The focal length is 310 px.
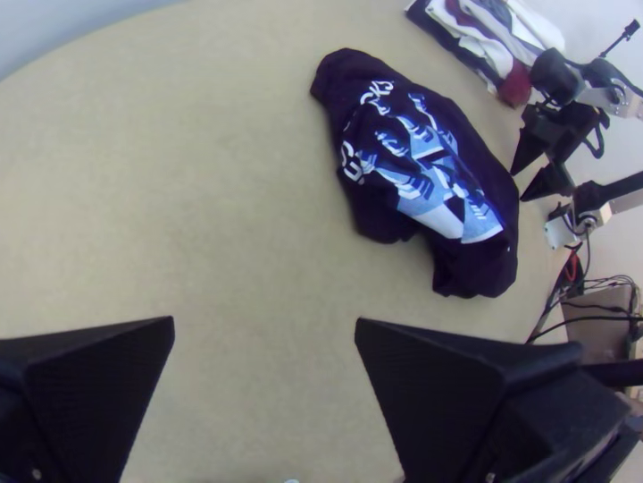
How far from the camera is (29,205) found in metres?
0.217

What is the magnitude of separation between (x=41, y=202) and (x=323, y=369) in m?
0.346

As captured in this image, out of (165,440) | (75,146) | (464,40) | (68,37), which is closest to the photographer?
(165,440)

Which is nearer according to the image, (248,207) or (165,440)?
(165,440)

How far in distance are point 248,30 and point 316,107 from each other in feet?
0.586

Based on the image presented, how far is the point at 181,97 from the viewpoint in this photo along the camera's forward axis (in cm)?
31.3

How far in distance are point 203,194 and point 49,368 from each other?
0.272 meters

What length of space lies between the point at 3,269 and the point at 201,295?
230 mm

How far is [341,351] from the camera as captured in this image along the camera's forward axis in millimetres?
295

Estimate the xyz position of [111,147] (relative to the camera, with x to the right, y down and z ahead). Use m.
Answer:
(-0.224, -0.107, 0.268)

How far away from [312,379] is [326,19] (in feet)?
1.830

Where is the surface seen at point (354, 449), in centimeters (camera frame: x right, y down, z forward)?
(4.4, 21.5, 27.0)

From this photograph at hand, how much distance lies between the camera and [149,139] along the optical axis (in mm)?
285

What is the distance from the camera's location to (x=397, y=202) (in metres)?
0.263

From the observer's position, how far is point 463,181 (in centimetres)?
26.7

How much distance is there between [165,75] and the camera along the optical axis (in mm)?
314

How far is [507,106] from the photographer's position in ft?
1.918

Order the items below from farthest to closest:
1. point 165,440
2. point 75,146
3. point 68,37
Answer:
point 68,37 → point 75,146 → point 165,440

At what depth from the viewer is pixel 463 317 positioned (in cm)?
36.0

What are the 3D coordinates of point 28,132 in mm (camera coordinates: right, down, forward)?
(-351, -142, 231)

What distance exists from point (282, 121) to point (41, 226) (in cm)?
30.0

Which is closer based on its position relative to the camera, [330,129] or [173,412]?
[173,412]

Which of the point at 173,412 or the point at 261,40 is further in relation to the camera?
the point at 261,40
